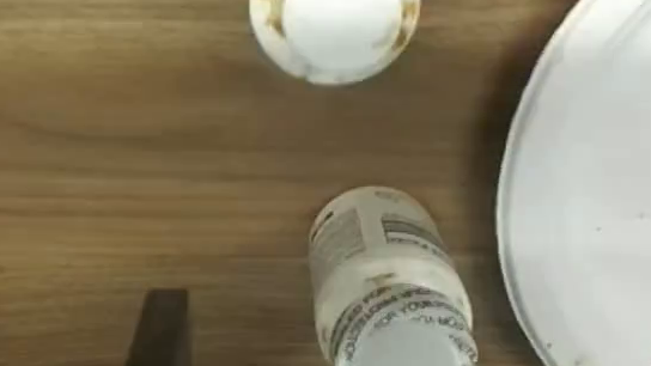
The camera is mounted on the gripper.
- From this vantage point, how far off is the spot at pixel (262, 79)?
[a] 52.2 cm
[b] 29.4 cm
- [b] 29.4 cm
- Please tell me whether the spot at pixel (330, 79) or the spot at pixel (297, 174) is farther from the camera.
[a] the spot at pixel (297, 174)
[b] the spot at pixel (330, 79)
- [a] the spot at pixel (297, 174)
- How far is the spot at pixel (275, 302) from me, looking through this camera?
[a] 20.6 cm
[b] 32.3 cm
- [b] 32.3 cm
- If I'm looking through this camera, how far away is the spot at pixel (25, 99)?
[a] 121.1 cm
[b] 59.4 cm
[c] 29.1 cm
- [c] 29.1 cm
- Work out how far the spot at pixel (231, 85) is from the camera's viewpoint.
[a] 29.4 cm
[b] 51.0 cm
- [a] 29.4 cm
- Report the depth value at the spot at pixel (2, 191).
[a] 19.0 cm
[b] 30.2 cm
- [b] 30.2 cm
